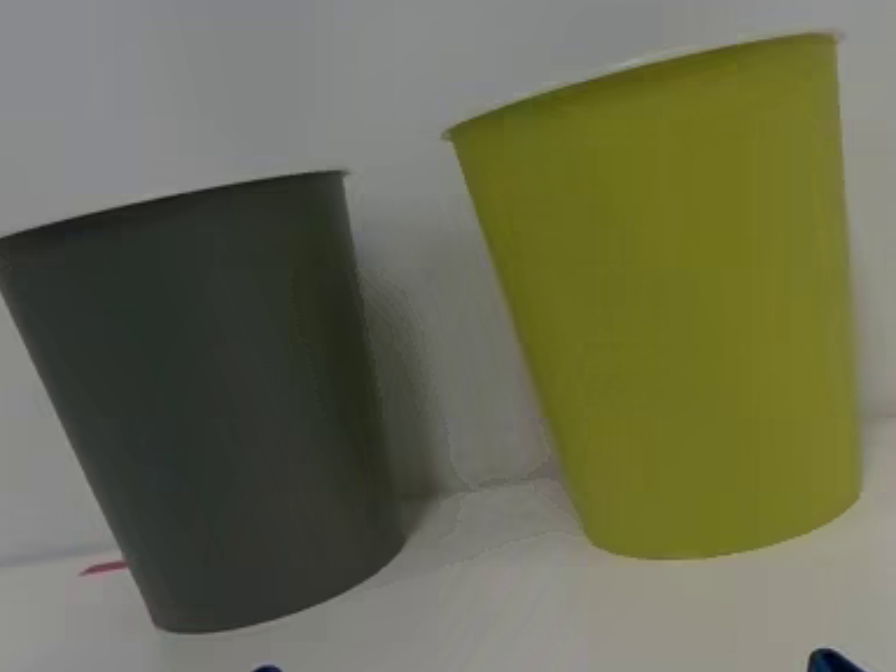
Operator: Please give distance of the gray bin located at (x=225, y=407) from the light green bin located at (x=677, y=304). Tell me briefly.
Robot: Somewhere around 23.6 cm.
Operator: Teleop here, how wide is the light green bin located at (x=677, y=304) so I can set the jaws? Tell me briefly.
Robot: The light green bin located at (x=677, y=304): about 17.0 cm.
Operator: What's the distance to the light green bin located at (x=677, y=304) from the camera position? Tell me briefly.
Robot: Roughly 42.1 cm.
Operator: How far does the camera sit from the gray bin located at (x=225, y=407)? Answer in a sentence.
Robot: That's 47.2 cm.
